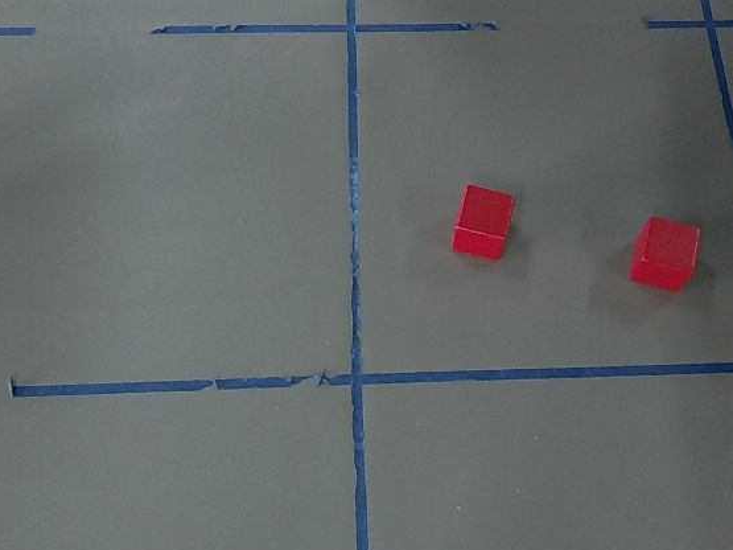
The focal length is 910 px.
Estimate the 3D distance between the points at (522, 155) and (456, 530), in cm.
38.4
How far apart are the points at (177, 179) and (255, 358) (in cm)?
21.0
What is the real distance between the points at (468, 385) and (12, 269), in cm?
44.4
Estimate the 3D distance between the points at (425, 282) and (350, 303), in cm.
7.6
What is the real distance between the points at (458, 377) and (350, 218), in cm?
19.3
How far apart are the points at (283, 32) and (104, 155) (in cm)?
23.3
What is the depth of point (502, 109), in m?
0.96
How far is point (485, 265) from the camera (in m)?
0.89
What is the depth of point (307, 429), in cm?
81.6
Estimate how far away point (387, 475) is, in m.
0.80
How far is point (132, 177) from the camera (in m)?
0.92
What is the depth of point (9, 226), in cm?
88.0
